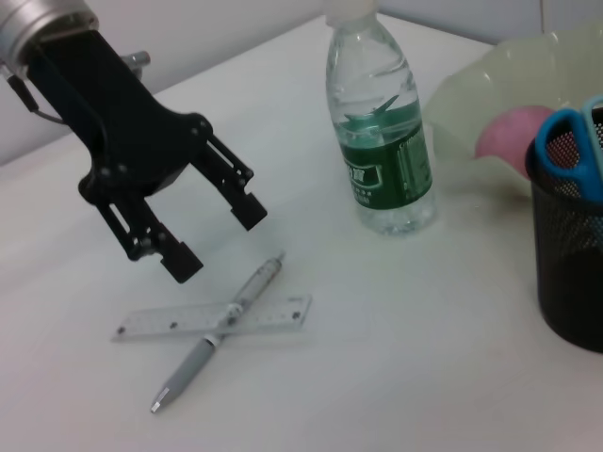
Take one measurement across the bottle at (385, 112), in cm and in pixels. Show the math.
Actual span ≈ 5.8 cm
Edge pixels: (333, 123), (419, 106)
Span in pixels = √((419 - 333)² + (123 - 106)²) = 88 px
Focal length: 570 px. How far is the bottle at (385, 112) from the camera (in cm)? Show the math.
Depth = focal length × actual span / span in pixels = 570 × 5.8 / 88 = 37.6 cm
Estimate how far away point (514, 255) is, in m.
0.382
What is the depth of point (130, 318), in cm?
44.5
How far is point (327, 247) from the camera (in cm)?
44.7
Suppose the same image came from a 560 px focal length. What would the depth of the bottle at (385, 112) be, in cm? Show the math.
Depth = focal length × actual span / span in pixels = 560 × 5.8 / 88 = 36.9 cm
